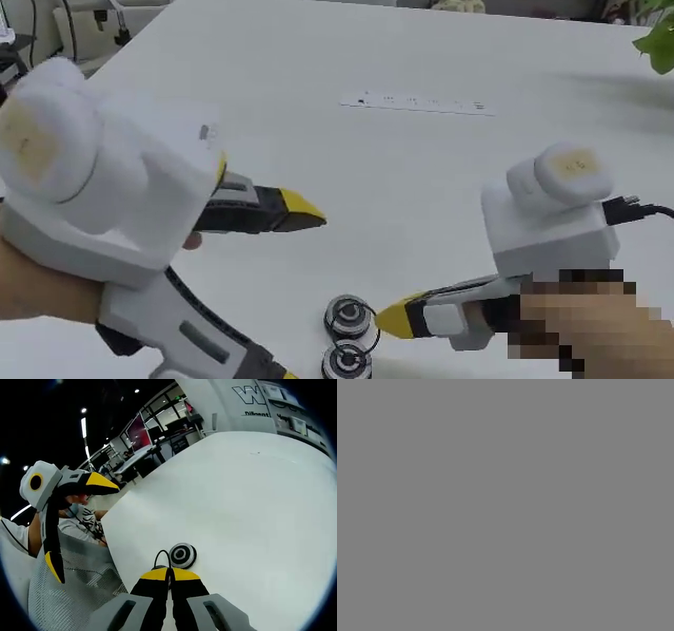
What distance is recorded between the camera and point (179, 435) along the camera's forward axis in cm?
161.7

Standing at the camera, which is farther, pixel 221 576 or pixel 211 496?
pixel 211 496

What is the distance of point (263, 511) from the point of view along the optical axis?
15.4 cm

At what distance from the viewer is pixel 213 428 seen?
1456mm

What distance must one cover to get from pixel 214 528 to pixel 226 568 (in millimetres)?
75

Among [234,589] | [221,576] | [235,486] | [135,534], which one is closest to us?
[234,589]

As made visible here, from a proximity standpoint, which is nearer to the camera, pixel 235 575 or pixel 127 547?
pixel 235 575

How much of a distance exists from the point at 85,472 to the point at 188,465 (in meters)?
0.374

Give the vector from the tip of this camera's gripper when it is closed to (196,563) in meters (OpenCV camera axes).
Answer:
(0.037, 0.019, 0.034)

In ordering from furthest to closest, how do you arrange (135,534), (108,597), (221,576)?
(135,534), (108,597), (221,576)

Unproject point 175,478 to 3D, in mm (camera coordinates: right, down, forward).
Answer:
(18, -120, 381)

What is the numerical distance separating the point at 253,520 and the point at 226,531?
0.055 meters

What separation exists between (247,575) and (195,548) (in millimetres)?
96

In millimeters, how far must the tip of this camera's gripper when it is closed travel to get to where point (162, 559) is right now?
73

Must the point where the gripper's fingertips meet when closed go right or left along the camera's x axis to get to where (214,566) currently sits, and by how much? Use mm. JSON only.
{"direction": "right", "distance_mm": 62}

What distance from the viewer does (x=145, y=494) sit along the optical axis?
0.400 metres

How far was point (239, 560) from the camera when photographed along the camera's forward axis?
12.9 cm

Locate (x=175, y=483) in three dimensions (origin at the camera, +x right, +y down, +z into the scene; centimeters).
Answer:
(2.0, -9.3, 35.2)

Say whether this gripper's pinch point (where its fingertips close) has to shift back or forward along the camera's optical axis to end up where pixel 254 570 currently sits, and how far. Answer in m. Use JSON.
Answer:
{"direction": "back", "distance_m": 0.020}

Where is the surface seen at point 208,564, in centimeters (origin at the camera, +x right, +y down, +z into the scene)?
(5.9, 8.0, 14.9)

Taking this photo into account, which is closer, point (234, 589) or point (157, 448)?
point (234, 589)

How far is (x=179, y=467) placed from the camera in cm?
43.5

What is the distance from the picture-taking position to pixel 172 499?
30.3cm

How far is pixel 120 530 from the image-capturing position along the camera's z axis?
0.318 metres

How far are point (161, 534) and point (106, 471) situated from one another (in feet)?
10.447

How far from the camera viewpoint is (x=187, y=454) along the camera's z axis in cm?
52.8

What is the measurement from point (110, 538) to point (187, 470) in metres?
0.355
